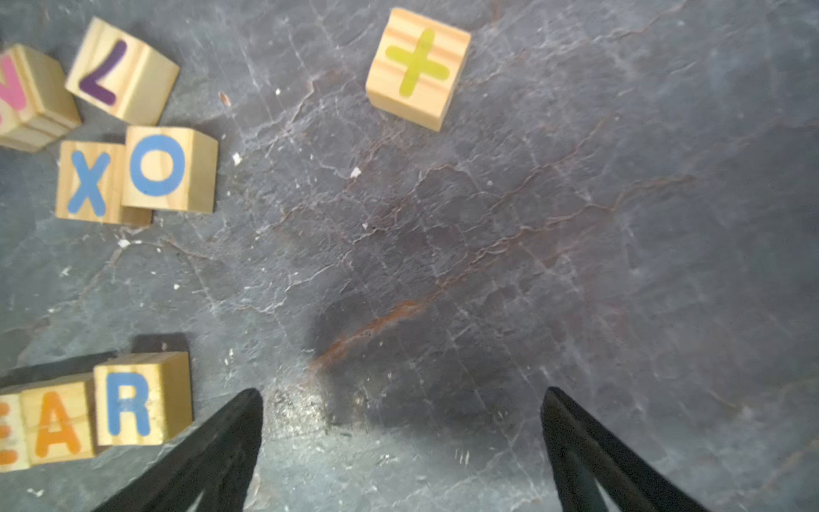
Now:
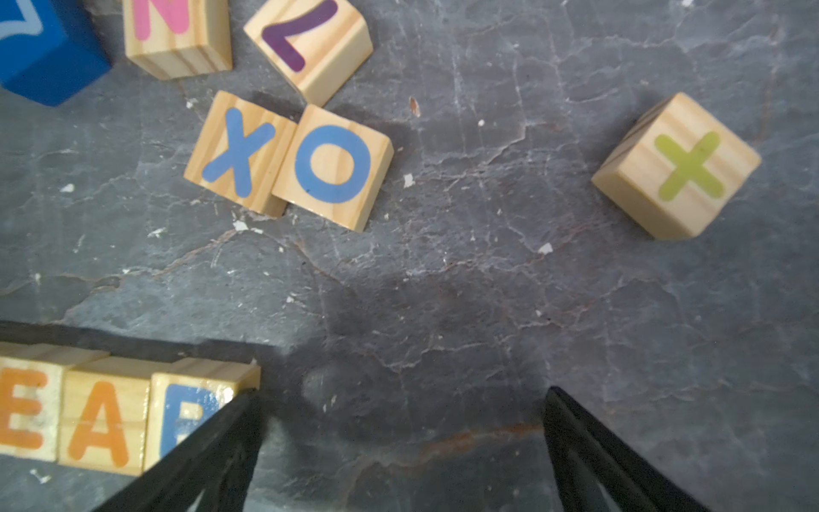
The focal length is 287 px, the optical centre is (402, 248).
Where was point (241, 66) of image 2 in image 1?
[88, 119]
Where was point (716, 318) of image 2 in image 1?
[504, 177]
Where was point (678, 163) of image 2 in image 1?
[408, 64]
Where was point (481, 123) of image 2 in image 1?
[278, 92]
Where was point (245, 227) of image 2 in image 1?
[127, 242]
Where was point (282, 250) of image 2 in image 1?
[159, 250]
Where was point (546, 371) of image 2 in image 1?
[384, 270]
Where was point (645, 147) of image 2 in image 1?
[379, 61]
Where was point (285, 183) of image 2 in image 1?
[128, 193]
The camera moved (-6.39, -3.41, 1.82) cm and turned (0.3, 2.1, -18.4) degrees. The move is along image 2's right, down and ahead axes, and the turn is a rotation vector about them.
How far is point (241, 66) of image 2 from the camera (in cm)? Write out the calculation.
Match in image 1: (88, 119)
Lens distortion: small, but non-square pixels can throw off triangulation
Depth ≈ 11.0 cm
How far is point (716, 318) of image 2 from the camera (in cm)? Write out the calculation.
Match in image 1: (504, 177)
Lens distortion: small
With the camera's turn undone = (504, 177) rotated by (-0.3, -2.1, 18.4) degrees = (509, 213)
Shift in x = 509 − 716 = -207 px
Pixels from centre = 509 − 402 = 107 px
Depth = (focal length × move right − pixels from centre × move ahead) ÷ shift = (287 × (-6.39) − 107 × 1.82) ÷ (-207) = (-1833.93 − 194.74) ÷ (-207) = -2028.67 ÷ (-207) = 9.8 cm
